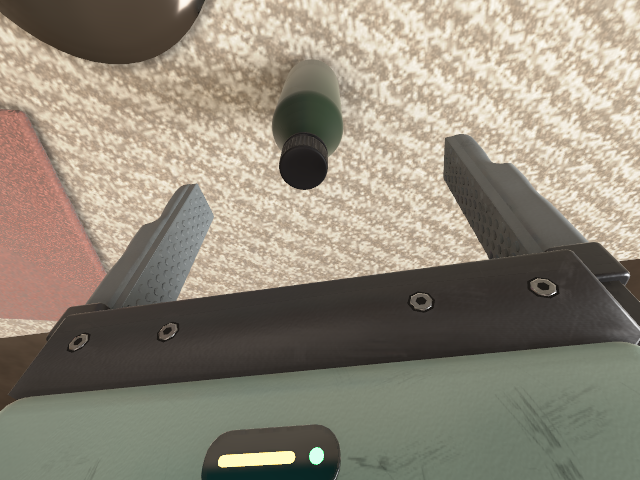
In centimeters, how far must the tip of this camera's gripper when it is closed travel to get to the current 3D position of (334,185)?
14.9

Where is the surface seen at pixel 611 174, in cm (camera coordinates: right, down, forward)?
(25.7, -5.8, 28.7)

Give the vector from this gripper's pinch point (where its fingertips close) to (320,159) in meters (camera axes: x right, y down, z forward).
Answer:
(0.001, -0.007, -0.009)

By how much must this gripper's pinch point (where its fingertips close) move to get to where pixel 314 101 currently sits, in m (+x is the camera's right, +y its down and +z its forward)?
(-0.002, -0.043, 0.015)

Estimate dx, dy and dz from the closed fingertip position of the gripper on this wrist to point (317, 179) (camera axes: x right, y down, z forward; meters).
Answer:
(-0.001, 0.000, -0.003)

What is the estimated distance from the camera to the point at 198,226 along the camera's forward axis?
145 millimetres

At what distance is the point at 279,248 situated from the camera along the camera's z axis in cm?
34.6

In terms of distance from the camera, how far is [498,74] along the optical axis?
23.7cm

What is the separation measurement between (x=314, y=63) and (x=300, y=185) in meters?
0.117

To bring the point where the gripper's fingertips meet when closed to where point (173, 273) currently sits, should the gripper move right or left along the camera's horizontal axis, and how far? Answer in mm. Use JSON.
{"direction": "left", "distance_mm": 54}

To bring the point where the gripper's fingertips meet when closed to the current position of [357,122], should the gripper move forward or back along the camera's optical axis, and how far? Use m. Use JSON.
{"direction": "forward", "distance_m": 0.110}

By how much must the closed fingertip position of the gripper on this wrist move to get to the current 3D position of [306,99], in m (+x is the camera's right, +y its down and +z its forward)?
(-0.006, -0.044, 0.015)

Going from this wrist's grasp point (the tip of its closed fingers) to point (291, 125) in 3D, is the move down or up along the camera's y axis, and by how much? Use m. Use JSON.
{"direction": "up", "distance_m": 0.029}

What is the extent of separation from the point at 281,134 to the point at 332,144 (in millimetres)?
27

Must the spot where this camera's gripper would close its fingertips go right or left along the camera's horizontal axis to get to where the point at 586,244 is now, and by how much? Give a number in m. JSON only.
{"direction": "right", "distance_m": 0.063}

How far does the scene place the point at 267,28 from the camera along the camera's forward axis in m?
0.221

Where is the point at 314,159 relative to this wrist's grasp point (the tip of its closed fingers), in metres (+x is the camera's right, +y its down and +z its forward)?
(-0.002, -0.007, -0.009)

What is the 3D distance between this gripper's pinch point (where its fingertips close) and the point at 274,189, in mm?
157

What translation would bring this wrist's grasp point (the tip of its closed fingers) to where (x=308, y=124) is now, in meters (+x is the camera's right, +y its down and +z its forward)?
(-0.005, -0.029, 0.008)

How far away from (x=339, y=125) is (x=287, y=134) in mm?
30
